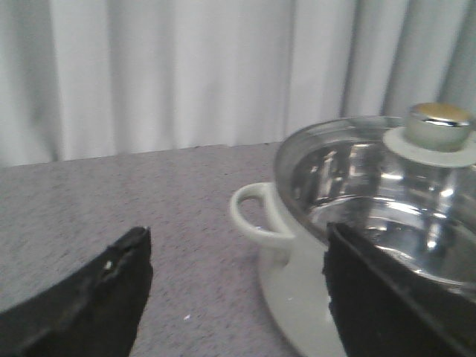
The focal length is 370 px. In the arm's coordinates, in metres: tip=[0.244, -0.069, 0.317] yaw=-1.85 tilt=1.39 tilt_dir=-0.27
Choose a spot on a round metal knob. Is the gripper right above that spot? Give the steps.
Round metal knob: at (439, 126)
Spot straight below the gripper: below the image
Error right in the image ≈ 0.148 m
Error up in the image ≈ 0.163 m
Image right, in the arm's axes = (cos(yaw), sin(yaw)) = (cos(-1.85), sin(-1.85)) = (-0.276, -0.961)
Image up, in the arm's axes = (-sin(yaw), cos(yaw)) = (0.961, -0.276)
Move = error right × image right + error up × image up = 0.148 × (-0.276, -0.961) + 0.163 × (0.961, -0.276) = (0.116, -0.187) m
Target = tip + move = (0.244, -0.069) + (0.116, -0.187) = (0.360, -0.256) m
Distance to move = √(0.116² + (-0.187)²) = 0.220 m
Lined up (within 0.02 m)? 0.220 ≥ 0.02, so no
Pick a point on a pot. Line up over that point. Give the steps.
Pot: at (394, 196)
Spot straight below the gripper: below the image
Error right in the image ≈ 0.179 m
Error up in the image ≈ 0.252 m
Image right, in the arm's axes = (cos(yaw), sin(yaw)) = (cos(-1.85), sin(-1.85)) = (-0.276, -0.961)
Image up, in the arm's axes = (-sin(yaw), cos(yaw)) = (0.961, -0.276)
Move = error right × image right + error up × image up = 0.179 × (-0.276, -0.961) + 0.252 × (0.961, -0.276) = (0.193, -0.242) m
Target = tip + move = (0.244, -0.069) + (0.193, -0.242) = (0.437, -0.311) m
Distance to move = √(0.193² + (-0.242)²) = 0.310 m
Lined up before moving (within 0.02 m)? 0.310 ≥ 0.02, so no
